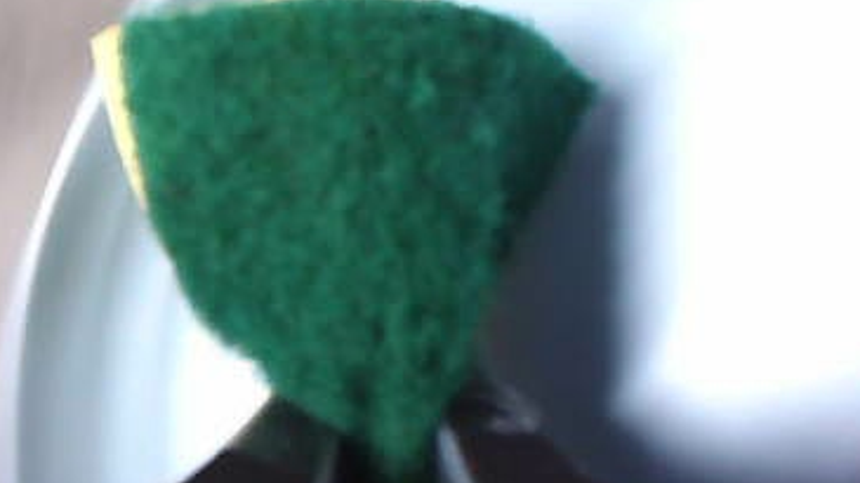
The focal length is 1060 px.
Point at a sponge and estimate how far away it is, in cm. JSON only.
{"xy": [342, 159], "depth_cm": 11.4}
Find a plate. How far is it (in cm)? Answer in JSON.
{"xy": [806, 312], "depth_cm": 15.3}
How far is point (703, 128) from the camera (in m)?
0.164
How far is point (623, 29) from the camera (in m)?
0.174
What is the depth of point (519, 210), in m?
0.126
